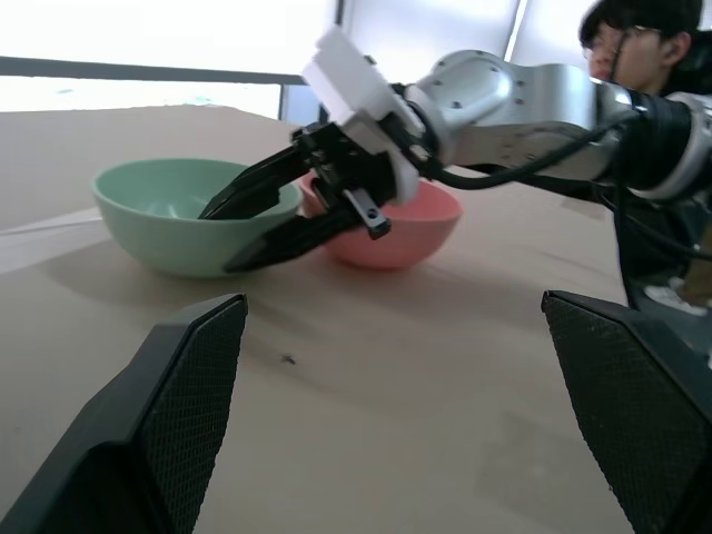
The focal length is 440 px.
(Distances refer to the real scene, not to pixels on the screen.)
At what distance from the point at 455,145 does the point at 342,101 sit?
0.082 meters

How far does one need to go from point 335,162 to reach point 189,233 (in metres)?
0.094

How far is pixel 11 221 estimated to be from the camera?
338 millimetres

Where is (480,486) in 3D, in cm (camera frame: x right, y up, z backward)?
(5.3, -9.4, -18.7)

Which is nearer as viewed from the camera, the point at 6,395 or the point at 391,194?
the point at 6,395

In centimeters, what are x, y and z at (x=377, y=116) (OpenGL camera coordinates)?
(1.1, 7.8, -22.3)

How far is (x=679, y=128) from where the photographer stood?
269mm

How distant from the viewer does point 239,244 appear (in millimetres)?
267

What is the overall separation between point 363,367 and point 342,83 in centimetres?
15.0

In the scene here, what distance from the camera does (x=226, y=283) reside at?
0.299 metres

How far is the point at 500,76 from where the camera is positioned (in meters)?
0.259

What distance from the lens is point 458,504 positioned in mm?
178

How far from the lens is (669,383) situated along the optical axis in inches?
2.49

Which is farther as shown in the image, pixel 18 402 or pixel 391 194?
pixel 391 194

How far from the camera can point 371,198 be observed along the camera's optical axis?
25.7 cm

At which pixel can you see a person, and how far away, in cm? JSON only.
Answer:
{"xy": [644, 67], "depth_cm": 93.6}

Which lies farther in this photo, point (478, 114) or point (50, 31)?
point (50, 31)

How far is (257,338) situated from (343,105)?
13.6 centimetres
